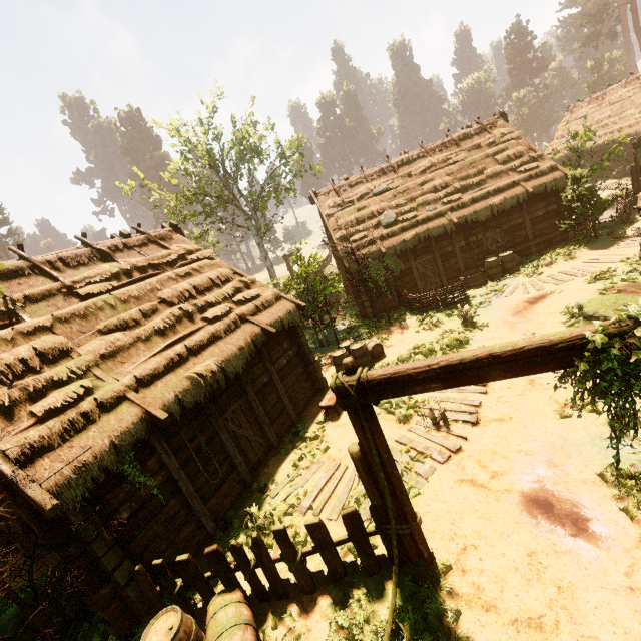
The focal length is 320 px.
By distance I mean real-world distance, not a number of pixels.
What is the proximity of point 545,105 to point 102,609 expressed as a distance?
305ft

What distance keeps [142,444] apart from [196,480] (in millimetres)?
1664

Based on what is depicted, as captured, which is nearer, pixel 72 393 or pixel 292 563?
pixel 292 563

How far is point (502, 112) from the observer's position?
1942cm

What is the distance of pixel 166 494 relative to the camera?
6.99 meters

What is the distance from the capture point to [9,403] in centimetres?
575

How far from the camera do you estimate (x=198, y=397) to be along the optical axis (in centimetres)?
766

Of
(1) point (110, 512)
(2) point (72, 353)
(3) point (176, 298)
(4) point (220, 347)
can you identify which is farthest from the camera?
(3) point (176, 298)

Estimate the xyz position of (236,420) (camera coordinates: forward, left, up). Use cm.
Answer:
(904, 236, -281)

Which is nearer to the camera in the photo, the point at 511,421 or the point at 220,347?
the point at 511,421

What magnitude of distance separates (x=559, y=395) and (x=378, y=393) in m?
6.25

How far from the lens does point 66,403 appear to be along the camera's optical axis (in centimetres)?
600

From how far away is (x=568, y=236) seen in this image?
17.5m

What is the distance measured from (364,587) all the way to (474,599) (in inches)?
64.8

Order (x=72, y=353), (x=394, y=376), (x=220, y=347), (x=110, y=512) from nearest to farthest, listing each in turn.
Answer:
(x=394, y=376), (x=110, y=512), (x=72, y=353), (x=220, y=347)

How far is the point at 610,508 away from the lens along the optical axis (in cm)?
503

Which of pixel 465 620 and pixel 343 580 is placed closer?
pixel 465 620

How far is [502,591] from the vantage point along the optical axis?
15.1 feet

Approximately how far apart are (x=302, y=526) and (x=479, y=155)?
2038 centimetres

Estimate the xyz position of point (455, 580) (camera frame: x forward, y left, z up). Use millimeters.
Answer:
(4910, -2064, -3982)

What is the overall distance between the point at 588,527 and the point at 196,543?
7596 millimetres

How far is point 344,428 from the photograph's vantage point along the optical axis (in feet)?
31.2

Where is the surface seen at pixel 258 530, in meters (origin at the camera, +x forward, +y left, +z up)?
(7.22, 1.39, -4.73)
